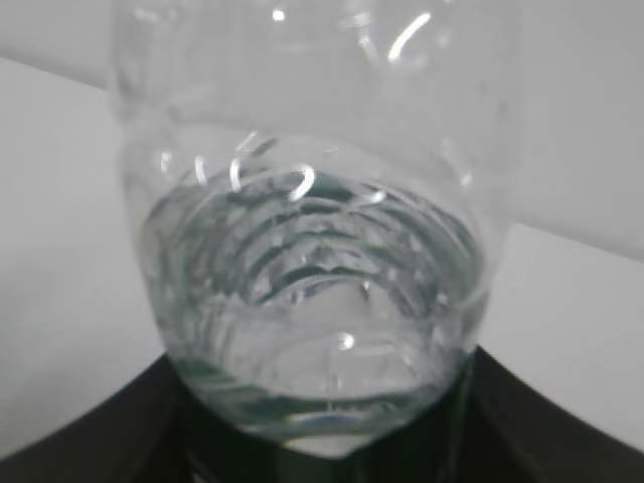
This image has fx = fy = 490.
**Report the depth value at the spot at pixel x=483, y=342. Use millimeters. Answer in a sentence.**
In camera coordinates, the spot at pixel x=483, y=342 has a depth of 345 mm.

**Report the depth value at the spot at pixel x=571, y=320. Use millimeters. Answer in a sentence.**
In camera coordinates, the spot at pixel x=571, y=320 has a depth of 380 mm.

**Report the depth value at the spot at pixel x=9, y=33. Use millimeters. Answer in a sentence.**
In camera coordinates, the spot at pixel x=9, y=33 has a depth of 585 mm.

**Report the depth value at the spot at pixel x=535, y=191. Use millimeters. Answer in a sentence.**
In camera coordinates, the spot at pixel x=535, y=191 has a depth of 484 mm.

